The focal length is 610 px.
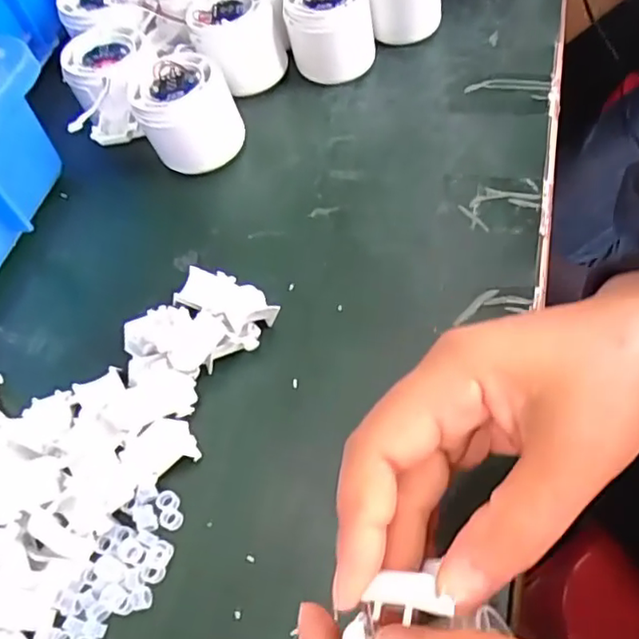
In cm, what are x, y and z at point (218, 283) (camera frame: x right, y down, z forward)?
(-5.3, -1.9, 34.5)

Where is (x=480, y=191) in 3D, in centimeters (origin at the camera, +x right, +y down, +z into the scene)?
(9.8, -7.7, 35.9)

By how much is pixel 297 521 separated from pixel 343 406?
0.06 m

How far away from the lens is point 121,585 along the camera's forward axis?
0.27 m

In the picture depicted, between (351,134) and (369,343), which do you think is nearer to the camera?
(369,343)

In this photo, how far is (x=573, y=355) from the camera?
18.6cm

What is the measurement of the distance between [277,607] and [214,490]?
0.06 metres

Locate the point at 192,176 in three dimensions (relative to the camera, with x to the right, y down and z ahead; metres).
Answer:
(-0.079, -0.093, 0.414)

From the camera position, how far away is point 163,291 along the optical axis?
0.39 m

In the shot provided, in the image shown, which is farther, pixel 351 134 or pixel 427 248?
pixel 351 134

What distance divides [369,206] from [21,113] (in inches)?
8.24

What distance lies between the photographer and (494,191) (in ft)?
1.17

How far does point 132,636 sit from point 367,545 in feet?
0.46

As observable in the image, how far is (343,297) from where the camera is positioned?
33.7cm

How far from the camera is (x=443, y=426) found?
7.21 inches

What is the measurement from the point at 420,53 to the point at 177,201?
21.2 centimetres

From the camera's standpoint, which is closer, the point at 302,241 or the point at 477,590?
the point at 477,590

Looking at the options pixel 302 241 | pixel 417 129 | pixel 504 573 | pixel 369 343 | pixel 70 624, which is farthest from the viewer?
pixel 417 129

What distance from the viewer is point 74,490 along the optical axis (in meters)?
0.29

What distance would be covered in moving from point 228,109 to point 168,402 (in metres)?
0.19

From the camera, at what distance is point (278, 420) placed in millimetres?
306

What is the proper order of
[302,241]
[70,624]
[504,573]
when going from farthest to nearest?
1. [302,241]
2. [70,624]
3. [504,573]

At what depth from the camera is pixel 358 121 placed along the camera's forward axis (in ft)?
1.38
